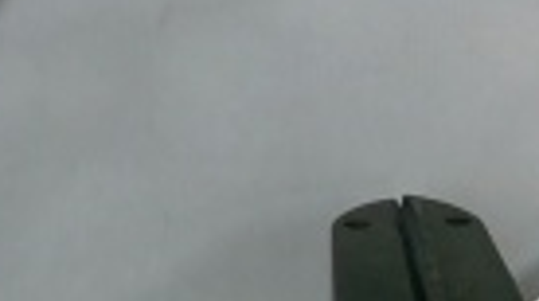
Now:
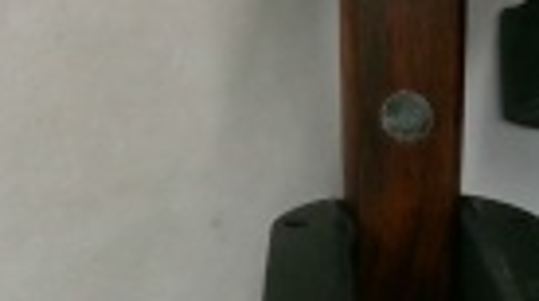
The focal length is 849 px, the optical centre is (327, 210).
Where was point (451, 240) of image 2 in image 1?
moved
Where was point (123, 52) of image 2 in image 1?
out of view
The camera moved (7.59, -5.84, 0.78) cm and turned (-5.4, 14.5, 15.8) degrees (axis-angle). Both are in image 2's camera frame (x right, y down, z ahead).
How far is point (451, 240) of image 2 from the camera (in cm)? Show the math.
In image 1: it moved, so can't triangulate
Depth by eye ≈ 8.8 cm
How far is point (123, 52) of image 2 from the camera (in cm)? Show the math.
In image 1: out of view, so can't triangulate
Depth by eye ≈ 12.2 cm
